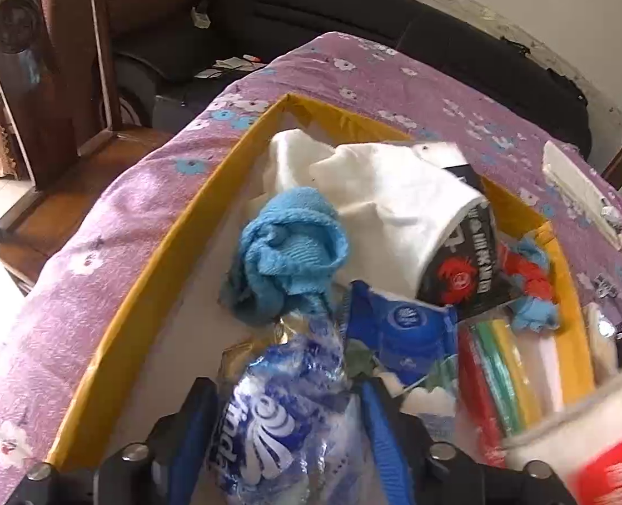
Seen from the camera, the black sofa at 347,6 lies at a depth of 113.3 cm.
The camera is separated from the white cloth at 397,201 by 17.7 cm.
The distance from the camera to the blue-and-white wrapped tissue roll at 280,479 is 7.9 cm.
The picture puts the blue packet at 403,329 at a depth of 14.1 cm.
